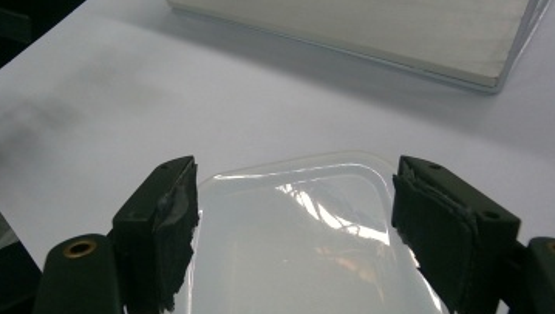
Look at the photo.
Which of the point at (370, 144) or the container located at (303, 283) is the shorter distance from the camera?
container located at (303, 283)
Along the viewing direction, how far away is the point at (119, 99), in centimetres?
37.1
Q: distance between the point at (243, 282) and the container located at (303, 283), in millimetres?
42
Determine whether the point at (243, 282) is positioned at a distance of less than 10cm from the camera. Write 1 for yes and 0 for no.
0
